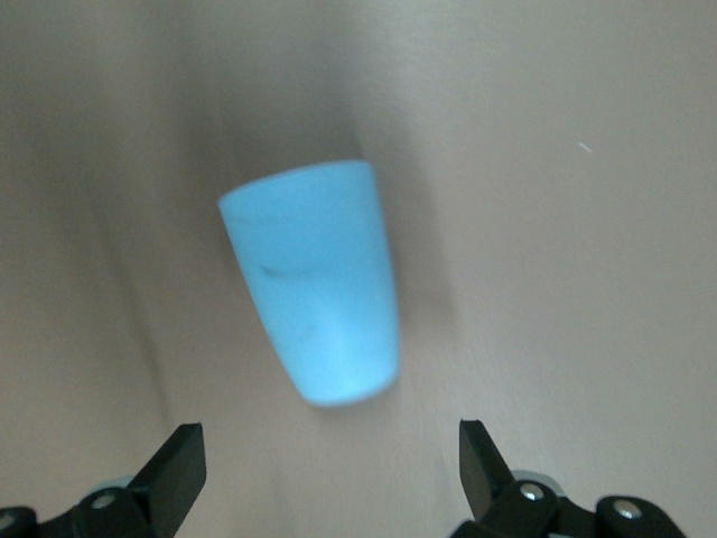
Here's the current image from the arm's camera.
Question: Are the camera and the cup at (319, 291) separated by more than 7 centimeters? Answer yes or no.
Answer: Yes

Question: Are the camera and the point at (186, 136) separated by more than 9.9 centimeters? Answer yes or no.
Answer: Yes

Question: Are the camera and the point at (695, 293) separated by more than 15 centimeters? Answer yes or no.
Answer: Yes

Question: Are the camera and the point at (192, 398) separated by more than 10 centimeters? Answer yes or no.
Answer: Yes

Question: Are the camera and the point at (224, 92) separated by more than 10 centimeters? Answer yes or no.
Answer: Yes

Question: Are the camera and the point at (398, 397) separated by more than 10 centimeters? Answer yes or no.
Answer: Yes

